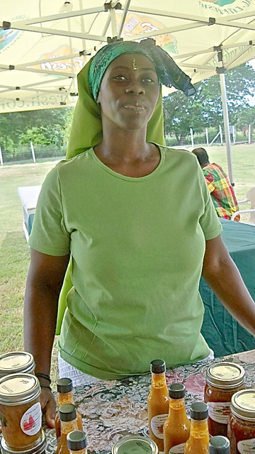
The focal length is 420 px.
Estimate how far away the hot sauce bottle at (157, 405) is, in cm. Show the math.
Edges: (159, 359), (158, 451)
True size ≈ 16.5 cm
Apparent size = √((159 − 158)² + (451 − 359)²) = 92 px
Depth = focal length × true size / apparent size = 420 × 16.5 / 92 = 75.3 cm
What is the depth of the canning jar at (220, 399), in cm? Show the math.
Edges: (227, 361), (221, 435)
True size ≈ 12.7 cm
Apparent size = √((227 − 221)² + (435 − 361)²) = 74 px
Depth = focal length × true size / apparent size = 420 × 12.7 / 74 = 72.1 cm
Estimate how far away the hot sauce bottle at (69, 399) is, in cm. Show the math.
Edges: (66, 377), (57, 439)
True size ≈ 10.8 cm
Apparent size = √((66 − 57)² + (439 − 377)²) = 63 px
Depth = focal length × true size / apparent size = 420 × 10.8 / 63 = 72.0 cm
